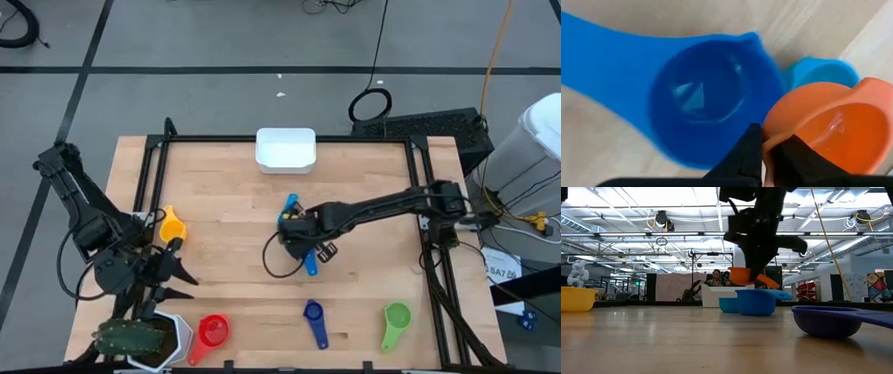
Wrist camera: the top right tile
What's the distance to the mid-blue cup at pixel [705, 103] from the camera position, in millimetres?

160mm

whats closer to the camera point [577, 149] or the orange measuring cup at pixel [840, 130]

the orange measuring cup at pixel [840, 130]

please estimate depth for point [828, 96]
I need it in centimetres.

8.4cm

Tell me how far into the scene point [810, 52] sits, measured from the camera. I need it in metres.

0.175m

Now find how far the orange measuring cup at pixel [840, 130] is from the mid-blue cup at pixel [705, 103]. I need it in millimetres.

90mm

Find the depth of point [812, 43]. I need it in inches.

6.8in

